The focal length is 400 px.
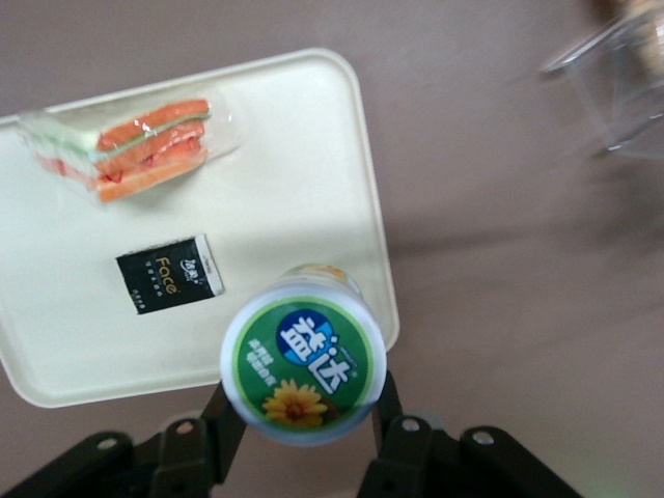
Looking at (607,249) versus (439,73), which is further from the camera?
(607,249)

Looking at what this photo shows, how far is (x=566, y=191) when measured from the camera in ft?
1.091

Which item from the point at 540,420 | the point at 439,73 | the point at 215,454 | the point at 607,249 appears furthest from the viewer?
the point at 540,420

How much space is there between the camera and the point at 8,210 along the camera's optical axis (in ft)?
1.161

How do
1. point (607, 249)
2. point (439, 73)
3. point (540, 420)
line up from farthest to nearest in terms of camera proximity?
point (540, 420) > point (607, 249) > point (439, 73)

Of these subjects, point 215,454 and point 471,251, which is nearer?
point 215,454

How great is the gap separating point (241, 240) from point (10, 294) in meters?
0.230

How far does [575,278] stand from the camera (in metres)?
0.352

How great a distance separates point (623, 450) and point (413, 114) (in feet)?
1.269

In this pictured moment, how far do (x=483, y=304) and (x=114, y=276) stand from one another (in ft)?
1.108

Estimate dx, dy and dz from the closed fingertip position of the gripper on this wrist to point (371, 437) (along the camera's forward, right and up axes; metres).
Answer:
(0.244, 0.045, -0.135)

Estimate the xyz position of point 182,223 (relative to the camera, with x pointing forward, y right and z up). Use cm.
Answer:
(35.0, -13.5, 2.3)

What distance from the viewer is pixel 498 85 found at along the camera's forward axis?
0.314 m

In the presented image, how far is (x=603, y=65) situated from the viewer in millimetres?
305

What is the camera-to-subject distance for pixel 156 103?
0.318 meters

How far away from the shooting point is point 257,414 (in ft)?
0.426

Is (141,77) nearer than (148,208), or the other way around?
(141,77)

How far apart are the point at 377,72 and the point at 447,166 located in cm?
9.5

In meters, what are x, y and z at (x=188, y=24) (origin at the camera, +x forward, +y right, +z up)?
(0.312, -0.117, 0.178)

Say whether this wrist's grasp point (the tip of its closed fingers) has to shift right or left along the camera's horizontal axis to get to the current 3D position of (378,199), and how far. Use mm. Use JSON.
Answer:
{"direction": "right", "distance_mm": 45}

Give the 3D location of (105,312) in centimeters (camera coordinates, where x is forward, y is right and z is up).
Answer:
(37.3, -21.7, -5.9)

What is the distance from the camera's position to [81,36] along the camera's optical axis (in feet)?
1.040

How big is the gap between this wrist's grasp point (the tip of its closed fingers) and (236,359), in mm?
40

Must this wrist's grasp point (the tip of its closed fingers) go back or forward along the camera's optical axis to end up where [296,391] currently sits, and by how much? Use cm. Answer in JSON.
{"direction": "back", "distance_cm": 2.6}

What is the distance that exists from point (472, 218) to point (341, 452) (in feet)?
0.874

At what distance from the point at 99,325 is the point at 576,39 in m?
0.476

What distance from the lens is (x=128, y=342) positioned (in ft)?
1.246
